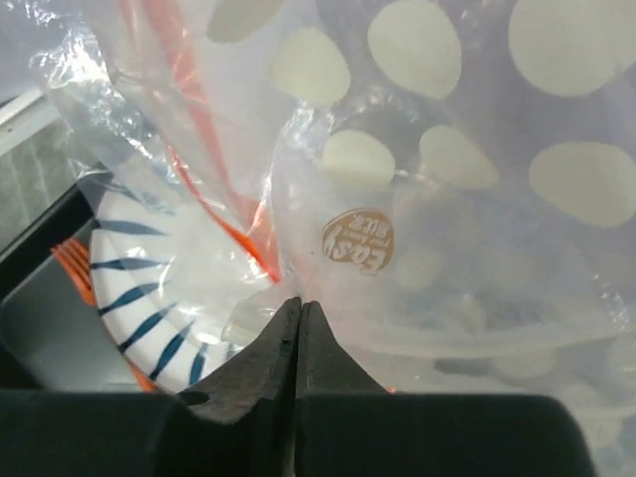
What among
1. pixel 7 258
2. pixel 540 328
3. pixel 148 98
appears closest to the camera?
pixel 148 98

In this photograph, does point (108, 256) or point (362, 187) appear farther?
point (108, 256)

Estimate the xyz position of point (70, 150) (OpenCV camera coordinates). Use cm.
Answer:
(-17.4, -6.2, 33.5)

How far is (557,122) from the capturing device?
23.1cm

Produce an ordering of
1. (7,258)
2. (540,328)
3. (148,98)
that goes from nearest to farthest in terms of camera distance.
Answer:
(148,98) < (540,328) < (7,258)

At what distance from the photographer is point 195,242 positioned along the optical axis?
0.32m

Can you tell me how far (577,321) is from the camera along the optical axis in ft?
0.81

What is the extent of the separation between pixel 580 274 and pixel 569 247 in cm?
1.5

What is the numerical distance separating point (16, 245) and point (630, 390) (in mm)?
368

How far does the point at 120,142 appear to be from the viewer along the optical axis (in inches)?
9.45

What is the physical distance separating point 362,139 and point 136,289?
180mm

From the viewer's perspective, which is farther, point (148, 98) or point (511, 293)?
point (511, 293)

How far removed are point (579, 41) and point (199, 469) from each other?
0.24 m

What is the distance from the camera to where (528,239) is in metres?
0.25

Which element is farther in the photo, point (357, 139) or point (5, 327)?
point (5, 327)

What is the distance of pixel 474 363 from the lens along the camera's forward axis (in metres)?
0.24

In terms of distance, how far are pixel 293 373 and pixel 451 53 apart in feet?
0.63

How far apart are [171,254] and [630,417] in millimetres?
278

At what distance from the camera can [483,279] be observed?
255mm

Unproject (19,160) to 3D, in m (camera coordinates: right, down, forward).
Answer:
(-0.211, -0.055, 0.335)

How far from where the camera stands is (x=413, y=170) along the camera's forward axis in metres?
0.26

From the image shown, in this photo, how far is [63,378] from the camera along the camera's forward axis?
32.0 cm

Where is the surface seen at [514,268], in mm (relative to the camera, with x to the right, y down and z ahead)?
(104, 16, 252)
